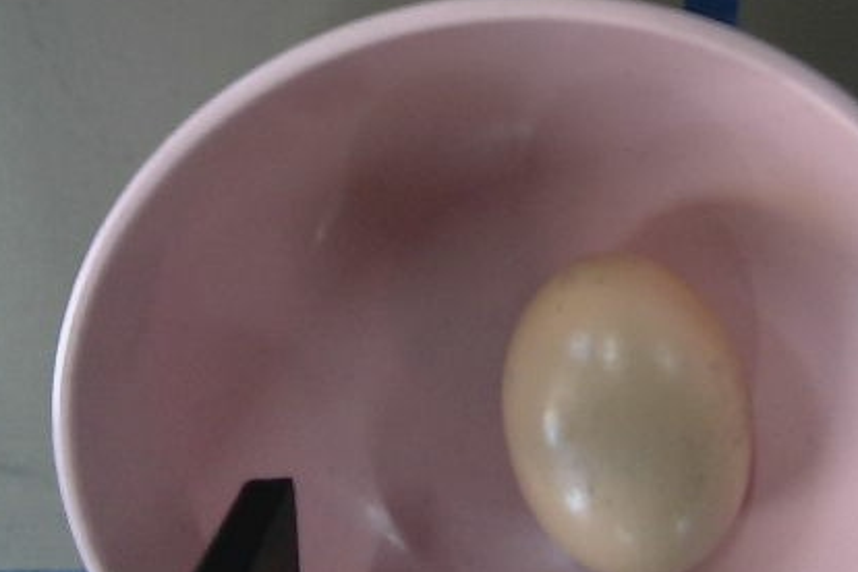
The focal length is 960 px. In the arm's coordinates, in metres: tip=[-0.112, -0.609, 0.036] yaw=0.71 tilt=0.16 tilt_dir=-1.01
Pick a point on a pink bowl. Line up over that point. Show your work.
Pink bowl: pixel (258, 170)
Spot straight below the gripper: (583, 498)
Error right in the picture ≈ -0.048 m
Error up in the picture ≈ 0.059 m
Picture right, in the arm's axes = (cos(yaw), sin(yaw)) = (cos(0.71), sin(0.71)) = (0.758, 0.652)
Picture up, in the arm's axes = (-sin(yaw), cos(yaw)) = (-0.652, 0.758)
Move = error right × picture right + error up × picture up = -0.048 × (0.758, 0.652) + 0.059 × (-0.652, 0.758) = (-0.075, 0.013) m
Target = tip + move = (-0.112, -0.609) + (-0.075, 0.013) = (-0.187, -0.596) m
Length of the move = √((-0.075)² + 0.013²) = 0.076 m
Lined up before the move (within 0.02 m)? 0.076 ≥ 0.02, so no
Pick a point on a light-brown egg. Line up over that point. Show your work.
Light-brown egg: pixel (631, 417)
Spot straight below the gripper: (583, 498)
Error right in the picture ≈ 0.008 m
Error up in the picture ≈ 0.014 m
Picture right, in the arm's axes = (cos(yaw), sin(yaw)) = (cos(0.71), sin(0.71)) = (0.758, 0.652)
Picture up, in the arm's axes = (-sin(yaw), cos(yaw)) = (-0.652, 0.758)
Move = error right × picture right + error up × picture up = 0.008 × (0.758, 0.652) + 0.014 × (-0.652, 0.758) = (-0.003, 0.016) m
Target = tip + move = (-0.112, -0.609) + (-0.003, 0.016) = (-0.115, -0.593) m
Length of the move = √((-0.003)² + 0.016²) = 0.016 m
Lined up before the move (within 0.02 m)? 0.016 < 0.02, so yes
